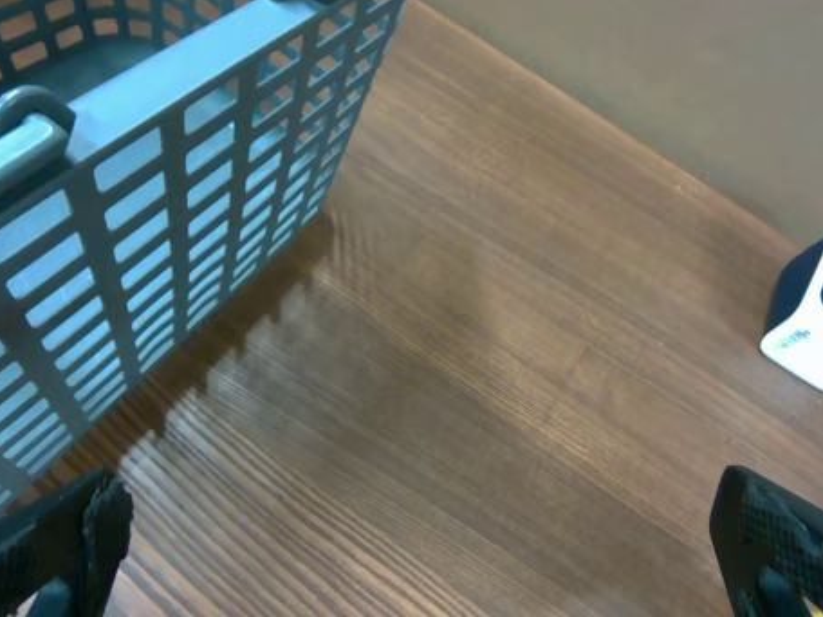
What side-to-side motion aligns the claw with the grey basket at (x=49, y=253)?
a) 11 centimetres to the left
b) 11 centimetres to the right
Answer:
a
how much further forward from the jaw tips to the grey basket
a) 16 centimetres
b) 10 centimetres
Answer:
b
